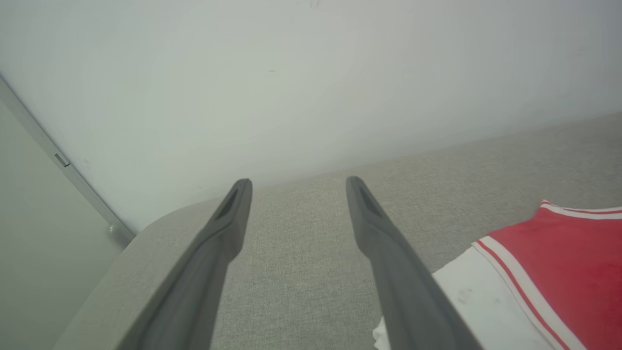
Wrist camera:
Of the spot at (509, 204) and the pale wall at pixel (292, 72), which one is farther from the camera?
The pale wall at pixel (292, 72).
Of the spot at (420, 125) and the spot at (498, 329), which one is farther from the camera?
The spot at (420, 125).
Of the spot at (178, 124) and the spot at (221, 265), which one is farther from the camera?
The spot at (178, 124).
